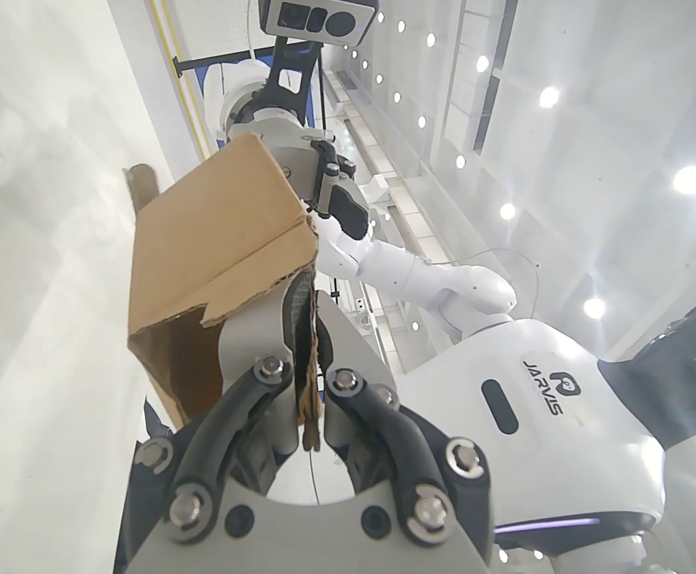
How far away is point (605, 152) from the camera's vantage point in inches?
144.52

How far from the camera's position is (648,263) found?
11.661 ft

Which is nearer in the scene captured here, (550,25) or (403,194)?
(550,25)

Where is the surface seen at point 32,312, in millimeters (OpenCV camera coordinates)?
(-253, 20, 221)

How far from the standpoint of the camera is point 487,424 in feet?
1.328

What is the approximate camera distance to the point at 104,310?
12.62 inches

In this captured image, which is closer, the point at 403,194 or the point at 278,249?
the point at 278,249

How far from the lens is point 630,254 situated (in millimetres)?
3700

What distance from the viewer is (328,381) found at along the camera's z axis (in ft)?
0.285

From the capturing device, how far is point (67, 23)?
0.980ft

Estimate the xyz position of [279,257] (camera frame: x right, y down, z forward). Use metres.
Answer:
(-0.023, -0.010, 0.105)

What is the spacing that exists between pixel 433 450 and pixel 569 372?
430 millimetres

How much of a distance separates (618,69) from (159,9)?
167.77 inches

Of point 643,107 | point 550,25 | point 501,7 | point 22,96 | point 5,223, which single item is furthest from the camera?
point 501,7

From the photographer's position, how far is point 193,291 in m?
0.106

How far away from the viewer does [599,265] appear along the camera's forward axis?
4.038 m

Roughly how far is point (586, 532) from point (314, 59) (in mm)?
544

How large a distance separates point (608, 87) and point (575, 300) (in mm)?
2454

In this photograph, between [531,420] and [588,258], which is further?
[588,258]

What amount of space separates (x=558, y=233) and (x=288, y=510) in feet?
16.819

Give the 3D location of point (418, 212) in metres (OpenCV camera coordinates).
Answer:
(1.427, -1.524, 6.751)

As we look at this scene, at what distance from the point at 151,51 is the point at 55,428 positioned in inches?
114.09

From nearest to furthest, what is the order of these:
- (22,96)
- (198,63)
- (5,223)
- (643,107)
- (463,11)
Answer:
1. (5,223)
2. (22,96)
3. (198,63)
4. (643,107)
5. (463,11)
